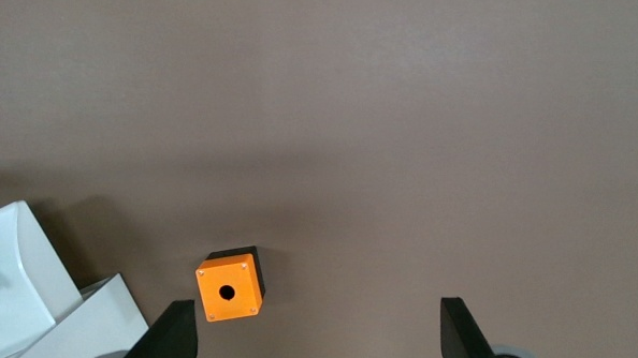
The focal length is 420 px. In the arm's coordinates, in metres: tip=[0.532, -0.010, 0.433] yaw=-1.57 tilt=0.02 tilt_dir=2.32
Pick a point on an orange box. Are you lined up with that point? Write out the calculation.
Orange box: at (230, 277)
Where the gripper would land: (341, 155)
Error right in the picture: about -0.152 m
Error up in the picture: about -0.156 m
Picture right, in the arm's axes = (cos(yaw), sin(yaw)) = (cos(-1.57), sin(-1.57)) = (0.001, -1.000)
Picture up, in the arm's axes = (-sin(yaw), cos(yaw)) = (1.000, 0.001)
Move = error right * picture right + error up * picture up = -0.152 * (0.001, -1.000) + (-0.156) * (1.000, 0.001) = (-0.156, 0.152) m
New position = tip + move = (0.532, -0.010) + (-0.156, 0.152) = (0.376, 0.142) m
Distance to move = sqrt((-0.156)^2 + 0.152^2) = 0.218 m
Lined up (within 0.02 m)? 0.218 >= 0.02, so no
